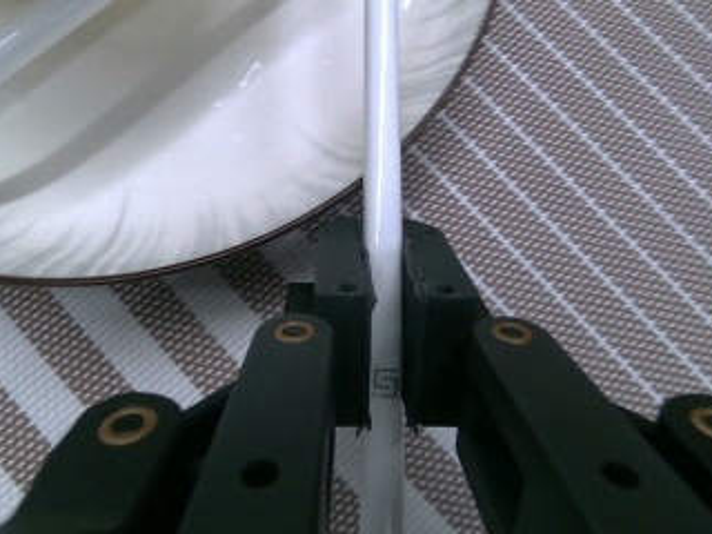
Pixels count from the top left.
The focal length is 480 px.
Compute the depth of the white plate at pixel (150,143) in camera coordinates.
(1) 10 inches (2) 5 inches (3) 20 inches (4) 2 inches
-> 2
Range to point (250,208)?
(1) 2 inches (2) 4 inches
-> 2
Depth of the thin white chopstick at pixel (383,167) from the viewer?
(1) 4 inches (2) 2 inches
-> 1
